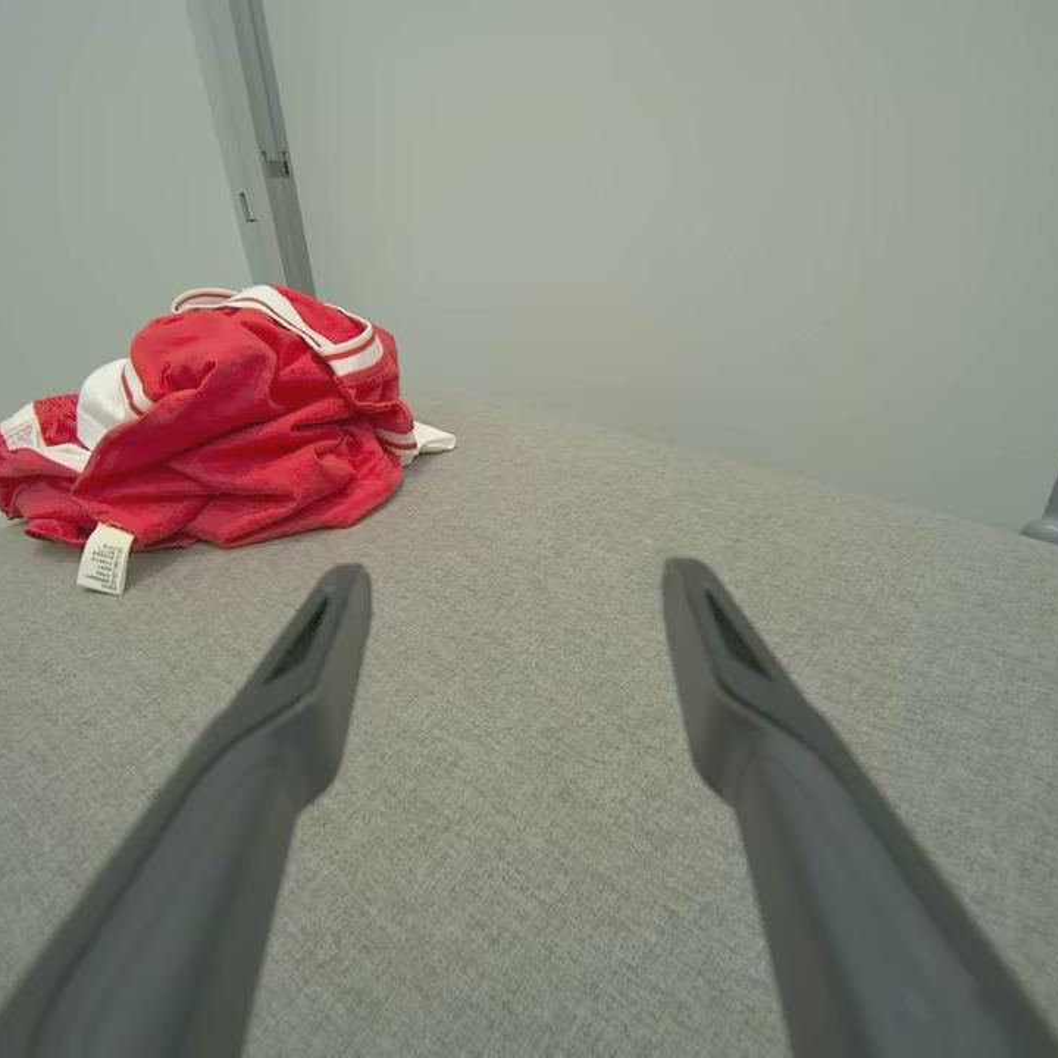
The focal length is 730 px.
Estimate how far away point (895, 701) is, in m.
0.249
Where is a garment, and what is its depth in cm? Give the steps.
Pixel: (237, 438)
Edges: (135, 336), (276, 537)
Apparent size = √((276 - 135)² + (537 - 336)²) = 246 px
True size ≈ 13.4 cm
Distance = focal length · true size / apparent size = 730 · 13.4 / 246 = 39.8 cm
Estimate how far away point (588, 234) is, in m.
0.761
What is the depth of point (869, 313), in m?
0.611
